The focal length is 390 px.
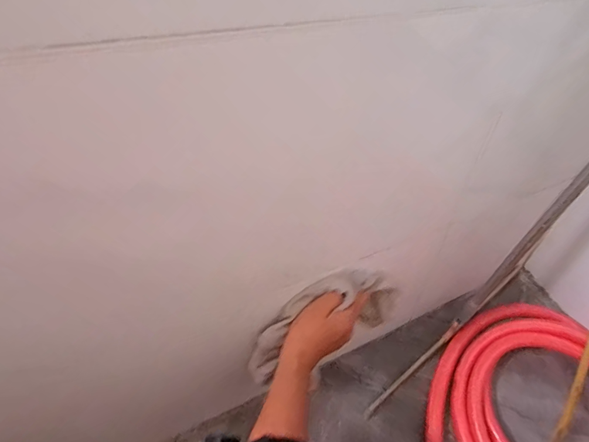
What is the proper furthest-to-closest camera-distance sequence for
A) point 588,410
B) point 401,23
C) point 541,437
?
point 588,410 > point 541,437 > point 401,23

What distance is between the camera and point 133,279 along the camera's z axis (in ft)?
1.259

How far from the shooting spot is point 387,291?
21.14 inches

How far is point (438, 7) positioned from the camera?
0.937 feet

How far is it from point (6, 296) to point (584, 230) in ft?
2.727

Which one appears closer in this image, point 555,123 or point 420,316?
point 555,123

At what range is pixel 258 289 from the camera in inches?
17.93

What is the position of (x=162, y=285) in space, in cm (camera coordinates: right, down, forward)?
(-12.6, 6.4, 40.2)

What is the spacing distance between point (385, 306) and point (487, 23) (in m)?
0.386

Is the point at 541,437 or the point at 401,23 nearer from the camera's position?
the point at 401,23

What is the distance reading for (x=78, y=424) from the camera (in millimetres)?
534

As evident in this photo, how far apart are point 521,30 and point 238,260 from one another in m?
0.359

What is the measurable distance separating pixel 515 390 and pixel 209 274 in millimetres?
604

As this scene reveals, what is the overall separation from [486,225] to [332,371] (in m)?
0.368

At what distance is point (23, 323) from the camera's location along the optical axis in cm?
36.1

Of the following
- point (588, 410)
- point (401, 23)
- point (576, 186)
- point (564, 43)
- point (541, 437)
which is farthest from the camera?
point (588, 410)

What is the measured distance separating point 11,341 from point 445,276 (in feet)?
1.933

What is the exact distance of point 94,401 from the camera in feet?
1.682

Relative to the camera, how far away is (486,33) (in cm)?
32.7

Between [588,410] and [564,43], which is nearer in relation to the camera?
[564,43]

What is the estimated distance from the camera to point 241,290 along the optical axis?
44.4 centimetres

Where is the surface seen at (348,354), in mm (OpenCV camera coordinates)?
(102, 246, 704)

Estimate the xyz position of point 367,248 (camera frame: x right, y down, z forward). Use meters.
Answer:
(0.097, 0.037, 0.494)
